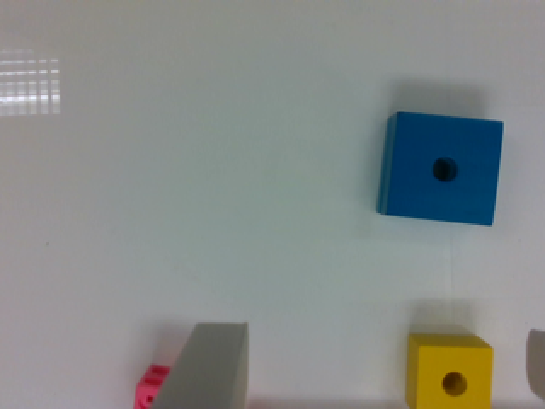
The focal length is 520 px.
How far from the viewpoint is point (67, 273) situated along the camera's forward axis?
0.375 m

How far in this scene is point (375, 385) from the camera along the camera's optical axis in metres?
0.378

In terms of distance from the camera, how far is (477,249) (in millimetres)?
375

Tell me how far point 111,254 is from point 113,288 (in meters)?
0.024

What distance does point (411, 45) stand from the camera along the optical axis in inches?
14.61

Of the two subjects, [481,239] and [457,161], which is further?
[481,239]

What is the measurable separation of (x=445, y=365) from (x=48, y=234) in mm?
289

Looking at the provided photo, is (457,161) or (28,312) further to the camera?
(28,312)

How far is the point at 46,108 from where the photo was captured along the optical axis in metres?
0.372

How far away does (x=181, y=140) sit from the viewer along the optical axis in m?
0.372

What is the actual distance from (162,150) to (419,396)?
0.243 m

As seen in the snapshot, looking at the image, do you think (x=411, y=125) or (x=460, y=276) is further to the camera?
(x=460, y=276)

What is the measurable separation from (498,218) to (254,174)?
17.6cm

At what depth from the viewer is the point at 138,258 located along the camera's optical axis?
14.74 inches

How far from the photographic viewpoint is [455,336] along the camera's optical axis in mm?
374

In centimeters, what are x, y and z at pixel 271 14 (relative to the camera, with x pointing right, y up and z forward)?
(-0.1, 13.3, 37.0)

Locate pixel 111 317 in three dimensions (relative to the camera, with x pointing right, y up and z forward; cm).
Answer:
(-11.6, -8.2, 37.6)
